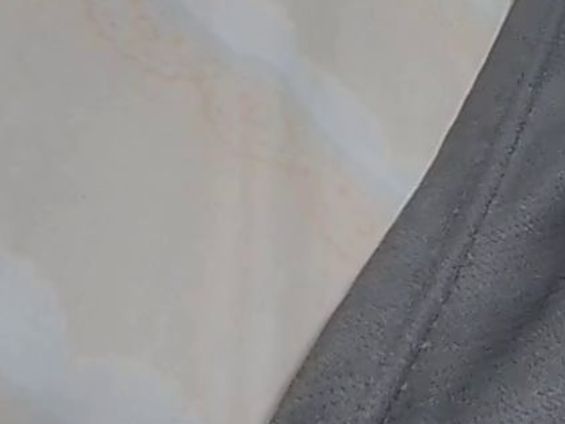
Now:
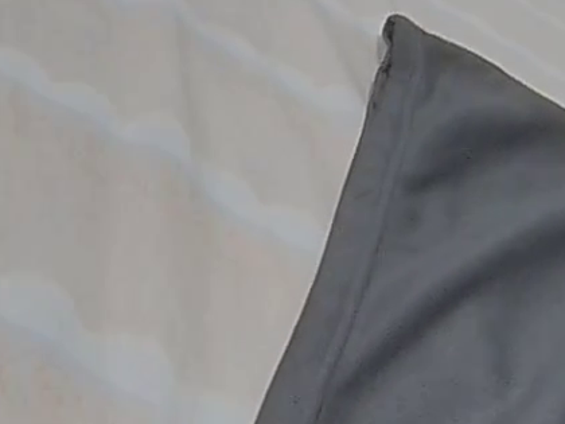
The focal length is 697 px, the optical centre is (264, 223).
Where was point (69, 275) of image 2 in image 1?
out of view
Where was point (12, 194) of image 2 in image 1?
out of view
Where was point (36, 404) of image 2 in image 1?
[126, 33]
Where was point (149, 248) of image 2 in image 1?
out of view
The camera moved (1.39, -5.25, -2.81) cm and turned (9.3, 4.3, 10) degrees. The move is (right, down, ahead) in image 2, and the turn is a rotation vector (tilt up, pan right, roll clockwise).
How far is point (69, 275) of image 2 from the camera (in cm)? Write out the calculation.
Same point in image 1: out of view, so can't triangulate
Depth ≈ 18.5 cm
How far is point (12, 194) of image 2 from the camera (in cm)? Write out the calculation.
Same point in image 1: out of view, so can't triangulate
Depth ≈ 19.6 cm
